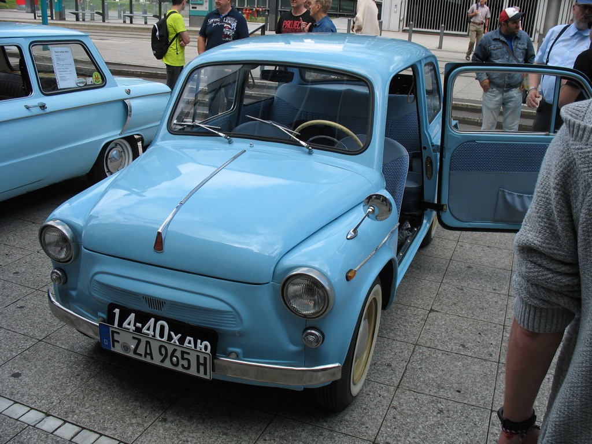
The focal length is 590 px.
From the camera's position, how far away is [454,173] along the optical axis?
14.4ft

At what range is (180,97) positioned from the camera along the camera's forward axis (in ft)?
13.7

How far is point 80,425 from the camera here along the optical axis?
9.71 ft

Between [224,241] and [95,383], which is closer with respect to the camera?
[224,241]

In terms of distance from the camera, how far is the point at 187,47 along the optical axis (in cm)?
1873

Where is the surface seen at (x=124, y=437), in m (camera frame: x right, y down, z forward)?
(-0.84, 1.05, 2.90)

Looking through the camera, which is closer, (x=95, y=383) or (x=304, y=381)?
(x=304, y=381)

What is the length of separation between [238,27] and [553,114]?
5.09 metres

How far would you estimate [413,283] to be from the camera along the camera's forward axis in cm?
469

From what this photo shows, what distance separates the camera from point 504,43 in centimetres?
701

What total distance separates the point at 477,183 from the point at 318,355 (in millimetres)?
2240

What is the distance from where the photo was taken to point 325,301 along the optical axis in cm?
262

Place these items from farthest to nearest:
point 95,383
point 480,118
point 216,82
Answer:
point 480,118
point 216,82
point 95,383

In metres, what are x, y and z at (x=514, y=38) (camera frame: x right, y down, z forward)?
(2.59, -2.18, 7.07)

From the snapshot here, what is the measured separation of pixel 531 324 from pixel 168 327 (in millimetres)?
1858

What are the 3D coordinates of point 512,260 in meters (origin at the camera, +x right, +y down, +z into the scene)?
(1.89, 0.34, 5.20)

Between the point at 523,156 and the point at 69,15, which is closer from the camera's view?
the point at 523,156

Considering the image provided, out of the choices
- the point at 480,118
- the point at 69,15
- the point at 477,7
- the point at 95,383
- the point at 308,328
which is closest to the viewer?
the point at 308,328

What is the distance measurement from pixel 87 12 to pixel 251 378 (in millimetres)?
30059

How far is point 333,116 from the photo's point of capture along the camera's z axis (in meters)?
3.94

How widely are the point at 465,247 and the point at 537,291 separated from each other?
13.9 feet

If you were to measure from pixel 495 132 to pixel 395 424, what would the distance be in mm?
2331

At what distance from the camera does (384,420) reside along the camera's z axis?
3098mm
